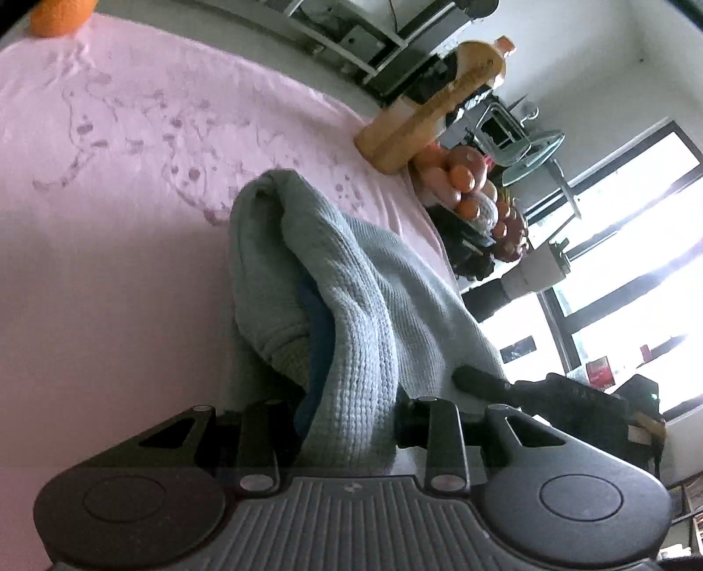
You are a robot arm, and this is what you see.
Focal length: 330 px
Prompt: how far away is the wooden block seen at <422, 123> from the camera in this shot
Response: The distance from the camera to the wooden block seen at <422, 123> comes out to 41.5 centimetres.

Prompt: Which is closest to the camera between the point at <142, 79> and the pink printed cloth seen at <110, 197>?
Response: Of the point at <142, 79> and the pink printed cloth seen at <110, 197>, the lower depth value goes to the pink printed cloth seen at <110, 197>.

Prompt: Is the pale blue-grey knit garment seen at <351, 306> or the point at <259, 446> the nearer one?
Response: Comparing the pale blue-grey knit garment seen at <351, 306> and the point at <259, 446>, the smaller distance from the camera belongs to the point at <259, 446>.

